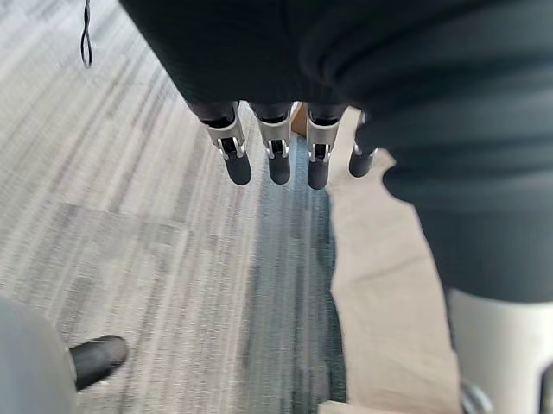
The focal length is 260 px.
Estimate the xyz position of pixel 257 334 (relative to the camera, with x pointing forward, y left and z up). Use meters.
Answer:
(0.618, 0.061, -0.282)

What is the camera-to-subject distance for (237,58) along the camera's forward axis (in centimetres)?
7.0

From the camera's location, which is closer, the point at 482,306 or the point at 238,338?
the point at 482,306

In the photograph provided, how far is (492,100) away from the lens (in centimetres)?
4.7

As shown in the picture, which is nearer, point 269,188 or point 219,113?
point 219,113

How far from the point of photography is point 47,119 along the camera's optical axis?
63.0cm

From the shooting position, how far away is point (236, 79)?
0.254ft

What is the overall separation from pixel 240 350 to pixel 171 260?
25.8 cm

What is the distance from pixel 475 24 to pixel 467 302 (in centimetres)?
6.3

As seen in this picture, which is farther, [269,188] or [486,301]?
[269,188]

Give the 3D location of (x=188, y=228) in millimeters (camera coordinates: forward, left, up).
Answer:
(649, 236, -35)

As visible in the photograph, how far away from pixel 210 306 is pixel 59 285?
0.291 metres

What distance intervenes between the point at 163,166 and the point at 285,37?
0.712m

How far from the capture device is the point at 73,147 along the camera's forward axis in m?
0.626

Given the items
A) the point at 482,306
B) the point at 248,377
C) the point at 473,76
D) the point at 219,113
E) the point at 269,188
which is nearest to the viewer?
the point at 473,76

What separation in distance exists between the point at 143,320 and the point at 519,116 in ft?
2.083

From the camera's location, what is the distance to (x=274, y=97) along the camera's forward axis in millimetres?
85

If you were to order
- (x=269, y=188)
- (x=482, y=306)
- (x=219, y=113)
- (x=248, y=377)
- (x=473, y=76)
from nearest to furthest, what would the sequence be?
(x=473, y=76) → (x=482, y=306) → (x=219, y=113) → (x=248, y=377) → (x=269, y=188)

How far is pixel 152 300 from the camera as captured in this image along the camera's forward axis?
55.6cm

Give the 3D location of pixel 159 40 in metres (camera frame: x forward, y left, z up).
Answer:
(0.067, 0.032, 0.045)

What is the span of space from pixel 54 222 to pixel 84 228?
55mm

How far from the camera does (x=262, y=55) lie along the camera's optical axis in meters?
0.069

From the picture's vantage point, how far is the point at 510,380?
7.2 centimetres
